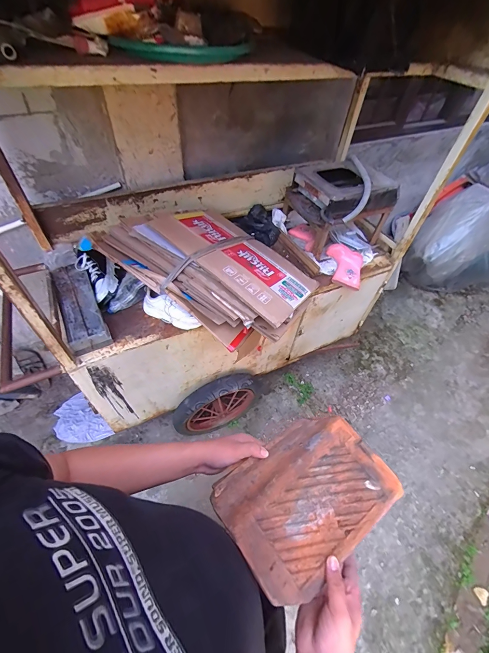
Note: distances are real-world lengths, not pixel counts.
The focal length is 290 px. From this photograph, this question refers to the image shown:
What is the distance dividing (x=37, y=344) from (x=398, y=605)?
211.3 cm

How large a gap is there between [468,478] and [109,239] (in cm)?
211.4

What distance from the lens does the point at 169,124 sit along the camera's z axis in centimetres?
119.2

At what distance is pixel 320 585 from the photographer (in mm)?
427

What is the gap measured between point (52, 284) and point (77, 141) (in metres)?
0.609

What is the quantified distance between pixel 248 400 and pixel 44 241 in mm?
1197

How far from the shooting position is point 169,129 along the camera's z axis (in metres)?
1.198

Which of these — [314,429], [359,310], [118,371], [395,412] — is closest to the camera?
[314,429]

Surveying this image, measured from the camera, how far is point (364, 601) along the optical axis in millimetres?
1224

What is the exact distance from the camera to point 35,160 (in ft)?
3.446

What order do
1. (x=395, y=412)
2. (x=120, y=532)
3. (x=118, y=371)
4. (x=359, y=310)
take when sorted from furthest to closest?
1. (x=395, y=412)
2. (x=359, y=310)
3. (x=118, y=371)
4. (x=120, y=532)

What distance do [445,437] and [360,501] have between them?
161.6 cm

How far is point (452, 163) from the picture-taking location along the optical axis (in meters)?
1.043

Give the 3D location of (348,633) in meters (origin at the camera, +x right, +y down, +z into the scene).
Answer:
(0.137, 0.406, 0.381)

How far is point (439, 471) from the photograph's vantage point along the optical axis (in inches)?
62.68

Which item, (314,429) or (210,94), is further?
(210,94)

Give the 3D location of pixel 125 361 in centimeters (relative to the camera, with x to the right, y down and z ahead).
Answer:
(-42.0, 12.3, 101.5)

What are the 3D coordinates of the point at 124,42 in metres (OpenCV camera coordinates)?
(-0.306, -0.725, 0.738)

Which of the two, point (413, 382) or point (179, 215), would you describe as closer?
point (179, 215)

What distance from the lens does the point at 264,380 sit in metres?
1.795

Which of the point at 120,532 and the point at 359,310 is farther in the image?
the point at 359,310

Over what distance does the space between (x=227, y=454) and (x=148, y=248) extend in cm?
71.8

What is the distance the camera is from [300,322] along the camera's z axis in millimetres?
1406
